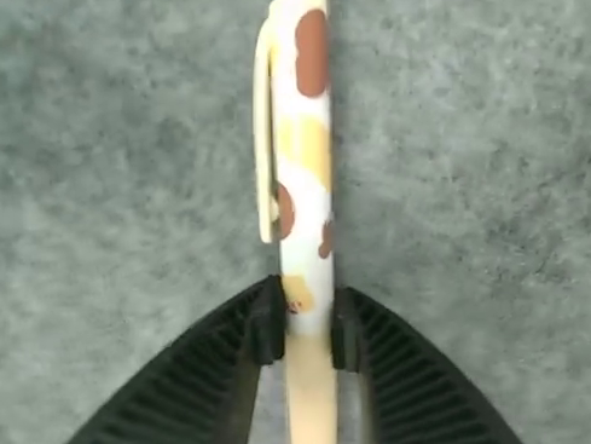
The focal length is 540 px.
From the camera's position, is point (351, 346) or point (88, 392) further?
point (88, 392)

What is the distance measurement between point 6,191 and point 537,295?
11.8 cm

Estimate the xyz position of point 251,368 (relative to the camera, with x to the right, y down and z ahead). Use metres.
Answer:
(-0.008, 0.028, 0.105)

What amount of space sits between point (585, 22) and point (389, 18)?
4.0cm

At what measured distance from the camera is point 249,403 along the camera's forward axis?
0.104 metres

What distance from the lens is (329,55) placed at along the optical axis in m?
0.108

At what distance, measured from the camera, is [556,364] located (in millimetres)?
130

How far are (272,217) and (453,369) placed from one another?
0.048 meters

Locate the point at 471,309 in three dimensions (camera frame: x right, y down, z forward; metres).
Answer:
(0.041, 0.020, 0.126)

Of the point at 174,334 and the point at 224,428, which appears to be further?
the point at 174,334

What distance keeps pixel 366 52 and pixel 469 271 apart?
5.4cm

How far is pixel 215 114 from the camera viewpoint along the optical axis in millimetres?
112

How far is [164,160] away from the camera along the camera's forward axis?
115mm

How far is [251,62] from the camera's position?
109 millimetres

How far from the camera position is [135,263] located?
12.2 cm

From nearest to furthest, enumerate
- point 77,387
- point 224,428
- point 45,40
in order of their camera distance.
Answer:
point 224,428 < point 45,40 < point 77,387

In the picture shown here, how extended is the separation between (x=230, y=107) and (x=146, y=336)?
0.183ft

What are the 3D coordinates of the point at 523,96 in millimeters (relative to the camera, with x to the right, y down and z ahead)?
(48, -26, 110)

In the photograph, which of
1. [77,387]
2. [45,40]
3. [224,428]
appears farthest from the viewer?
[77,387]

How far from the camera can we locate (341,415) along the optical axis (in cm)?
13.4

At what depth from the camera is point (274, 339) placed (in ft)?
0.354

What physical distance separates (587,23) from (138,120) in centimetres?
9.3
